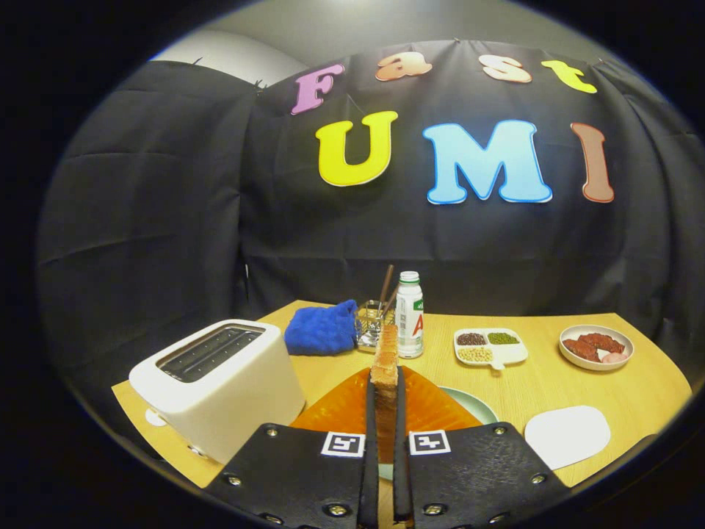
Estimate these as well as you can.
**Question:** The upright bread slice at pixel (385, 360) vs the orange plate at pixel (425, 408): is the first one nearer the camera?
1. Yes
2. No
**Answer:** 2

